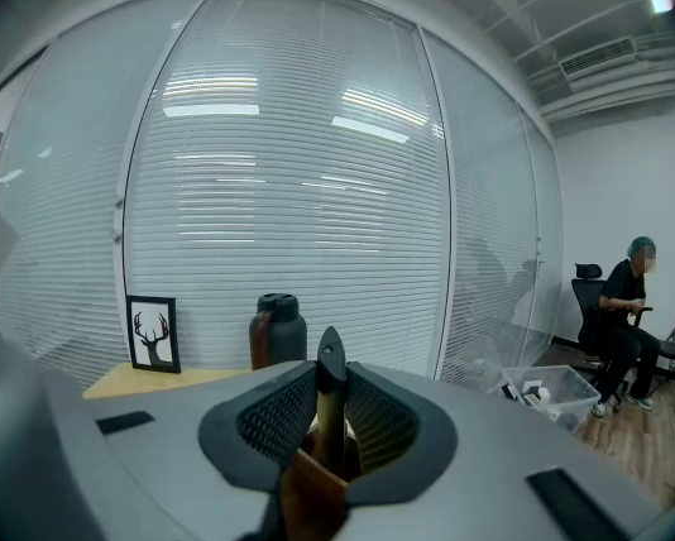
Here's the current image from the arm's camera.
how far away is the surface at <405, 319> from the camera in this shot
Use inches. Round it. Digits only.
26
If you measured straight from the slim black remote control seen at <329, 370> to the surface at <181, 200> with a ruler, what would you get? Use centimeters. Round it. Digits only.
58
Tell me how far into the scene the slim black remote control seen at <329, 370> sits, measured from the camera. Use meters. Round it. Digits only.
0.09
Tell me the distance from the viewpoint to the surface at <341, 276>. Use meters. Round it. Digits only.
0.57
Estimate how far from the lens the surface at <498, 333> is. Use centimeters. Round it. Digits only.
92
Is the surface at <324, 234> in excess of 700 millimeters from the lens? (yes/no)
No.
